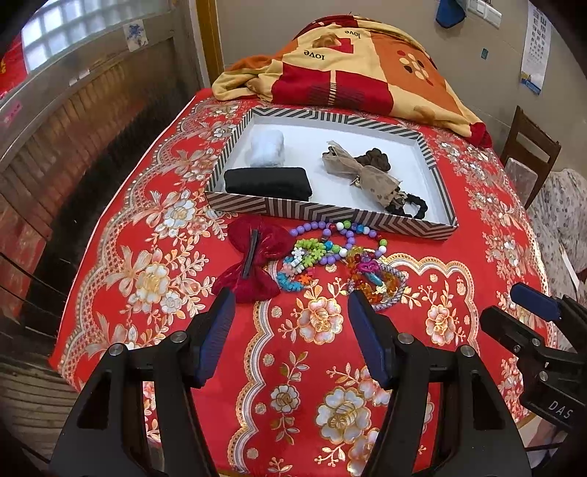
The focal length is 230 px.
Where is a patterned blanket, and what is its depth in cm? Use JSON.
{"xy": [349, 62], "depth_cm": 42.8}
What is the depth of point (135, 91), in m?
0.380
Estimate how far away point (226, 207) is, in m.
0.277
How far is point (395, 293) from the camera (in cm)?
22.1
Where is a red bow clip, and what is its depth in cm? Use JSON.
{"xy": [261, 240], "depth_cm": 24.6}
